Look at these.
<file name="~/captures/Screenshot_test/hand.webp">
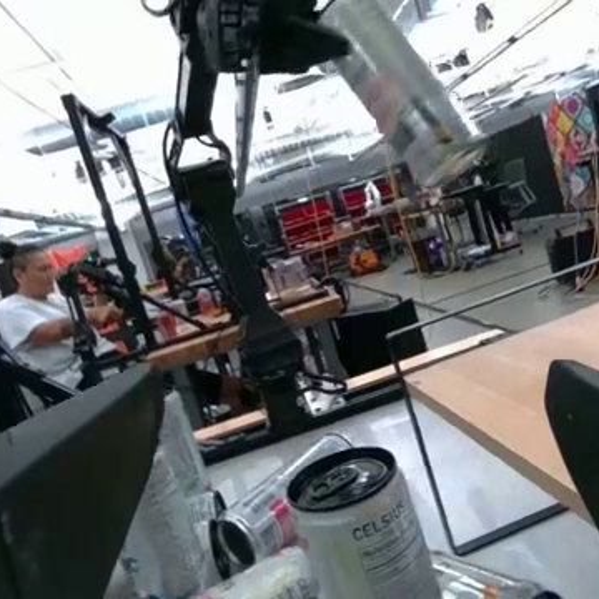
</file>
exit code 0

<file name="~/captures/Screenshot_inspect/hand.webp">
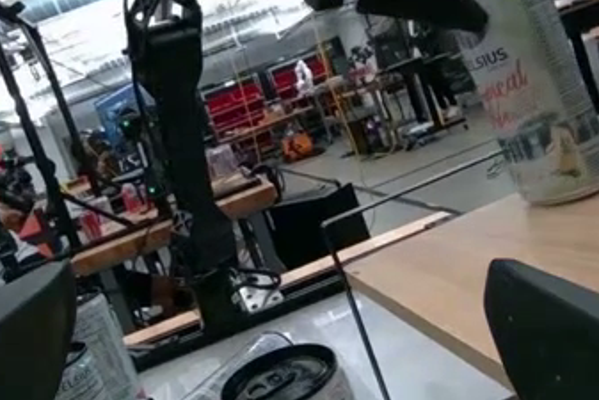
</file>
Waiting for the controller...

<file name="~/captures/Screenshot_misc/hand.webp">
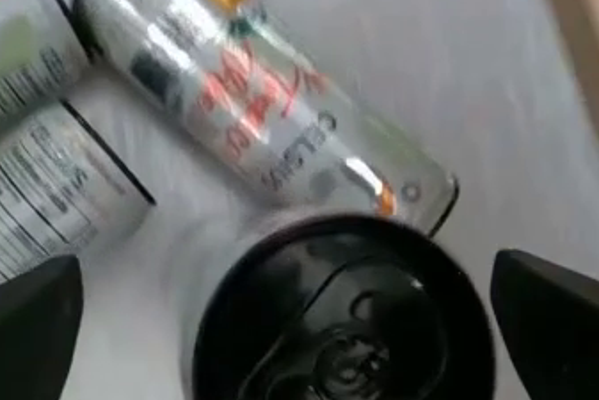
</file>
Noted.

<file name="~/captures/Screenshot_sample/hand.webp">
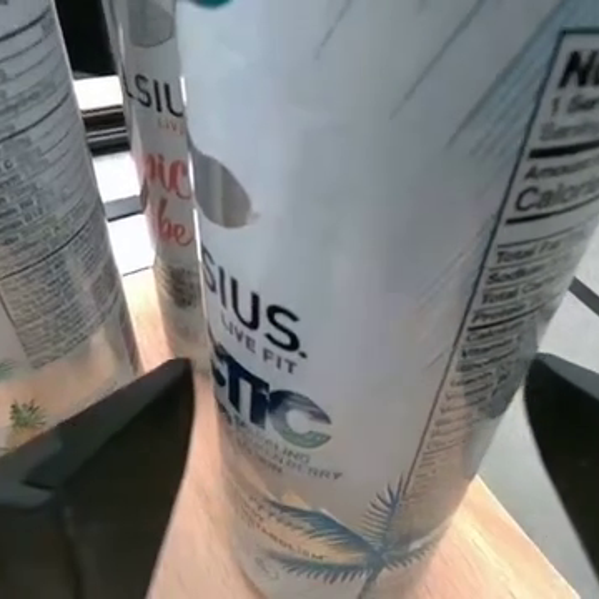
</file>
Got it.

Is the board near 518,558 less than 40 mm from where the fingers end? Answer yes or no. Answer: no
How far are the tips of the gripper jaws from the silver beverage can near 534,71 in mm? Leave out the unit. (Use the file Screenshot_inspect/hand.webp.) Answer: 308
